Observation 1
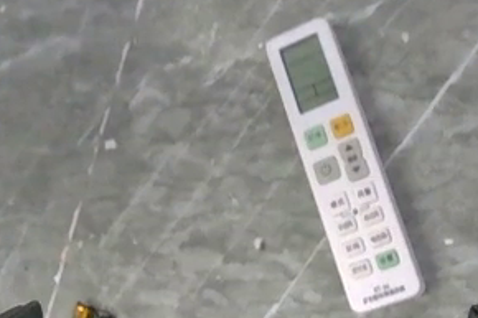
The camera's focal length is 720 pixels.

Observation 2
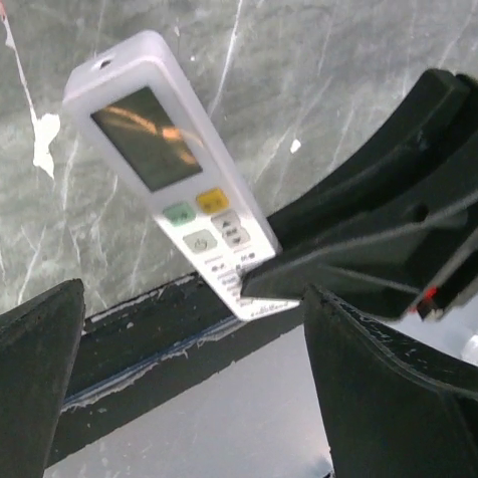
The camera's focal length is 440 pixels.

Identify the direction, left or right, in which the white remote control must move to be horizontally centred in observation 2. right
